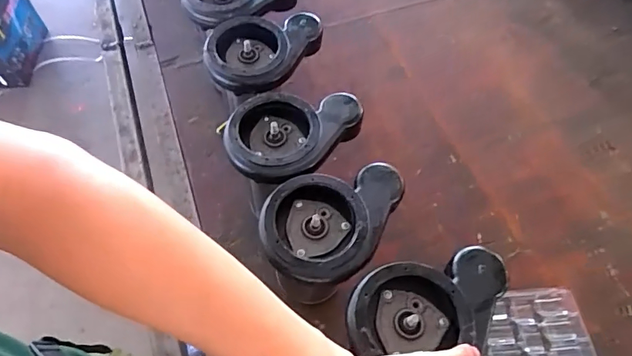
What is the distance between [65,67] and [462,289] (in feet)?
6.390

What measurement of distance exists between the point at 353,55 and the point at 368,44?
0.047m

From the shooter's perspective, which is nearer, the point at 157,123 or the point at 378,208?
the point at 378,208

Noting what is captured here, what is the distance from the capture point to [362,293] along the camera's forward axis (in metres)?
0.426

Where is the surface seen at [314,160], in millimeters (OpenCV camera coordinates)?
(-3, -20, 508)

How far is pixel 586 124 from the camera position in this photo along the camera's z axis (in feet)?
2.610

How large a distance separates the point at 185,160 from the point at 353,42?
392 mm

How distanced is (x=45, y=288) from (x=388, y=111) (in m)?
0.613

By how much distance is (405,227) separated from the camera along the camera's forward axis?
689mm

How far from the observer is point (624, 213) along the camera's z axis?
0.710 metres

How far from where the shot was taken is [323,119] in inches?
21.26

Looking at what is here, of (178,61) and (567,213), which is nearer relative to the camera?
(567,213)

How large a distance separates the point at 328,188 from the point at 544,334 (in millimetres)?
351

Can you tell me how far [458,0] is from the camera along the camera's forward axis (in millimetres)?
968

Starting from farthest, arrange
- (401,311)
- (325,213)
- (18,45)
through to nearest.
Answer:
(18,45), (325,213), (401,311)

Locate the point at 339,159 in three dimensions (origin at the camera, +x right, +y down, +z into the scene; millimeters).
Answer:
(37, -31, 730)

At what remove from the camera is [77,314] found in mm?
657

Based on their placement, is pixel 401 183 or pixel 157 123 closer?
pixel 401 183

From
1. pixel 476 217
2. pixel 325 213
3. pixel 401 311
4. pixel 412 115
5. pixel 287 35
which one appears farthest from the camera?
pixel 412 115

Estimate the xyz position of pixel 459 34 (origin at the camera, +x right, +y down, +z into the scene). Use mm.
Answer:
(285, -288, 906)

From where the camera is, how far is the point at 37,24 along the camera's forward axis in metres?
1.845

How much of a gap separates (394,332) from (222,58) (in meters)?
0.404

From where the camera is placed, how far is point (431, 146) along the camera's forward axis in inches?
29.26
